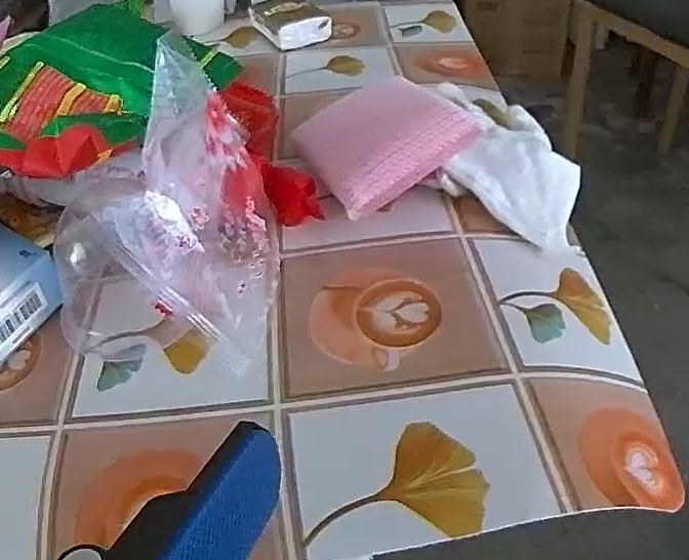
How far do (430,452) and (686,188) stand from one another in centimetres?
119.8

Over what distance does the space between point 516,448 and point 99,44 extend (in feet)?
1.05

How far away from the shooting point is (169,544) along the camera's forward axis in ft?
0.27

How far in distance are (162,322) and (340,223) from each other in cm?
11.5

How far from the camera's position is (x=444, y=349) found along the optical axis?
0.28m

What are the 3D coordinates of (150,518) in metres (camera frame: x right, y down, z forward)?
(-0.031, 0.034, 0.088)

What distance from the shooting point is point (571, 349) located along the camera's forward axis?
278 mm

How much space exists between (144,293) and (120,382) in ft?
0.20

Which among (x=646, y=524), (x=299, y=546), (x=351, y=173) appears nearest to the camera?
(x=299, y=546)

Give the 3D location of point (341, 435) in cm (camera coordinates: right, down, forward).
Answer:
(-0.3, 6.2, 25.2)

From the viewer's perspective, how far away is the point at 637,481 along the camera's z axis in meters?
0.23

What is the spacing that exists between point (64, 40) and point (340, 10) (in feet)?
1.26

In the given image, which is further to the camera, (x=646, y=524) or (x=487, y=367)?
(x=646, y=524)

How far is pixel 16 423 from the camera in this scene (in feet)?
0.88

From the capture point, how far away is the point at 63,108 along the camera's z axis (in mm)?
316

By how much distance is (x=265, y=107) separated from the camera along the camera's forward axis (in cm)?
44.6

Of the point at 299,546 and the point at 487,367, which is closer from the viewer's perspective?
the point at 299,546

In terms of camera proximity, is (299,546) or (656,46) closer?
(299,546)

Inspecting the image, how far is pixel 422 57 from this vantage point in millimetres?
553

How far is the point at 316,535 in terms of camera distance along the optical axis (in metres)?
0.22

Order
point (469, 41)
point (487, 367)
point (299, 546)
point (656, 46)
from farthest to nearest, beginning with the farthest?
1. point (656, 46)
2. point (469, 41)
3. point (487, 367)
4. point (299, 546)

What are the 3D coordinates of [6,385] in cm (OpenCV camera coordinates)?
(-17.5, 5.1, 28.7)

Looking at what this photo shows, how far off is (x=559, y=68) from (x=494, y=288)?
1.48 m
